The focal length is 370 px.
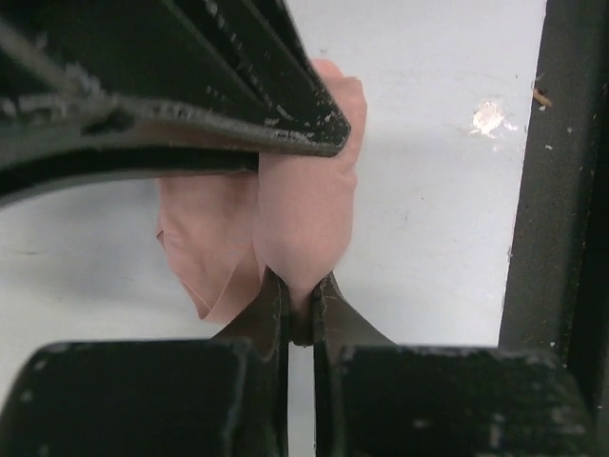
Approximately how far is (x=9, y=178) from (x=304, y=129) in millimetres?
75

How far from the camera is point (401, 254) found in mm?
154

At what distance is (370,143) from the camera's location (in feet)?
0.511

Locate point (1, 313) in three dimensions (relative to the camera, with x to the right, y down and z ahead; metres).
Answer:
(-0.159, 0.042, 0.191)

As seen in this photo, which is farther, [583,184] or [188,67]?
[583,184]

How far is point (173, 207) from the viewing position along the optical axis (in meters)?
0.158

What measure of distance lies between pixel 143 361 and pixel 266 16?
0.102 meters

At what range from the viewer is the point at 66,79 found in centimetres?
6.1

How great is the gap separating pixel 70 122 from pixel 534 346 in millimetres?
180

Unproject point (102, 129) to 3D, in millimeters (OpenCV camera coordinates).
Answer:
(-39, -20, 70)

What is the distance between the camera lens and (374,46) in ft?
0.510

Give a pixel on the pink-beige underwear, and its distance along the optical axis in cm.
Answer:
(306, 214), 11.8 cm

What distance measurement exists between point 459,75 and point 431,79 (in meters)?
0.011

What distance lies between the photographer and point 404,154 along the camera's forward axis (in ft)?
0.503

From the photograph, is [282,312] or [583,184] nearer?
[282,312]

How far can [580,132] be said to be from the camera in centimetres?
15.6

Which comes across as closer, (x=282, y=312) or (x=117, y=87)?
(x=117, y=87)

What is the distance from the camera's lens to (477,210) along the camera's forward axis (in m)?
0.148
